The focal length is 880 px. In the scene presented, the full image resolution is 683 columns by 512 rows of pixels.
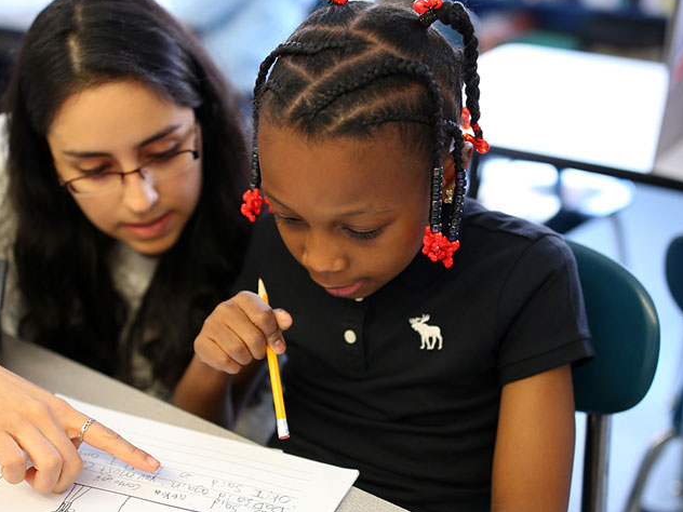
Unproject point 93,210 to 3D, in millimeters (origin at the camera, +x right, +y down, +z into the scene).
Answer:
(-334, -62, 1180)

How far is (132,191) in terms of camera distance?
112cm

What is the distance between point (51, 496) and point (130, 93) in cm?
51

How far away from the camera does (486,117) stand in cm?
189

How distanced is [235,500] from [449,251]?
33cm

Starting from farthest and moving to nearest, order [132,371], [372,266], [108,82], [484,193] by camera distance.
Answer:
1. [484,193]
2. [132,371]
3. [108,82]
4. [372,266]

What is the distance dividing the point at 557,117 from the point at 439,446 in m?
1.08

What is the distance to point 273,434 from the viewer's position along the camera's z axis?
126cm

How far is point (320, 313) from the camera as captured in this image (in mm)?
1077

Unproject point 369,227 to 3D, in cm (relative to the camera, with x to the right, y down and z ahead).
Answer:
(3, -3, 87)

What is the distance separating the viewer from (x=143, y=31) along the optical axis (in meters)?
1.15

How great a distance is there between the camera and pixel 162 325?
49.3 inches

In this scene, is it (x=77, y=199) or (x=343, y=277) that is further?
(x=77, y=199)

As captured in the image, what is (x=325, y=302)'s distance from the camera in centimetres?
108

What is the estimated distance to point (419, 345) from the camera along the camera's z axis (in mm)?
1021

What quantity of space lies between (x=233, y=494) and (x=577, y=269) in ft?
1.62

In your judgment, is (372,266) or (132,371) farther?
(132,371)

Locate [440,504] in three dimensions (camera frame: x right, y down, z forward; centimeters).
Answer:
(12, 29, 103)

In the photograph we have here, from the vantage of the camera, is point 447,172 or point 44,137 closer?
point 447,172

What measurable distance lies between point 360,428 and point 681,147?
110 centimetres

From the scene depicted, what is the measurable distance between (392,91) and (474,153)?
475mm

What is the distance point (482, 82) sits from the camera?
212 centimetres

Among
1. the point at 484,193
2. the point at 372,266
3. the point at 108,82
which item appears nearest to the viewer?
the point at 372,266
